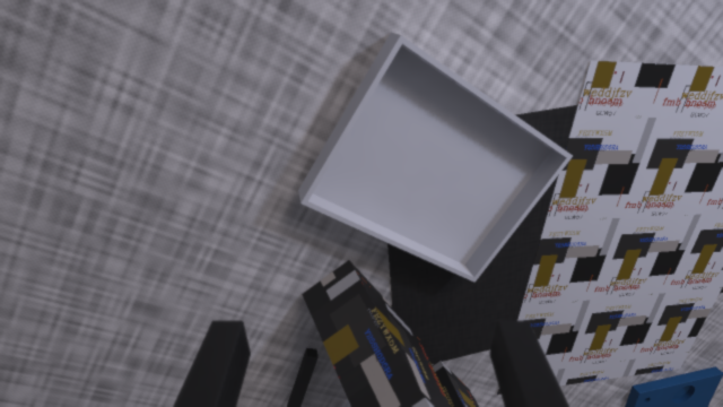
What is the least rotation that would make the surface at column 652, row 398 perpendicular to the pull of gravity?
2 deg
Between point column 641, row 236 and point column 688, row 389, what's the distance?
0.238 metres
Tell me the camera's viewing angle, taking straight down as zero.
29 deg
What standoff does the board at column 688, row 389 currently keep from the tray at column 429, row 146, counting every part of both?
0.271 metres
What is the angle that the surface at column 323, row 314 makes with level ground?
64 deg
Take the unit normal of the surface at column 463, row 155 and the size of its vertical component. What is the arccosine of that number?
0 deg
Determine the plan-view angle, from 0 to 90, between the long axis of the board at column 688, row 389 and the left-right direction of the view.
2 deg
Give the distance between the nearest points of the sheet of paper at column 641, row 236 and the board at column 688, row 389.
0.011 metres
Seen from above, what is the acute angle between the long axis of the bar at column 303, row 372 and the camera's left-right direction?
72 deg
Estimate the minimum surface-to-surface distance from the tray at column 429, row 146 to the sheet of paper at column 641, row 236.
0.009 metres
